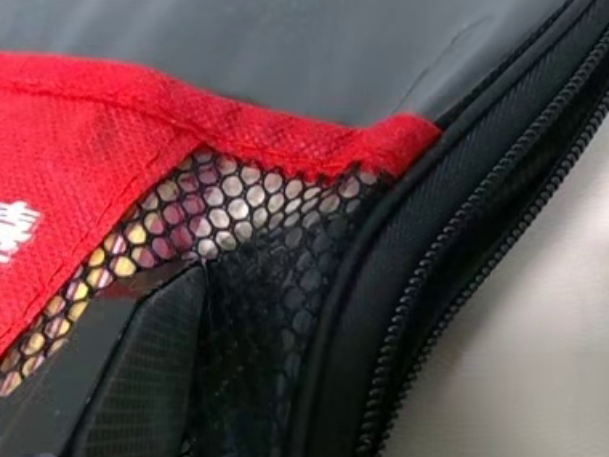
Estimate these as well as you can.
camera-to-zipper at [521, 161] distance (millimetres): 96
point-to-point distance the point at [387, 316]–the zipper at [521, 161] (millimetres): 32
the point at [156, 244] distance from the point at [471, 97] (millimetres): 54
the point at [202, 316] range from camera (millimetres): 96
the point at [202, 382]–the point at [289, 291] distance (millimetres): 18
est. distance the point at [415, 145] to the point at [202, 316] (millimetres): 41
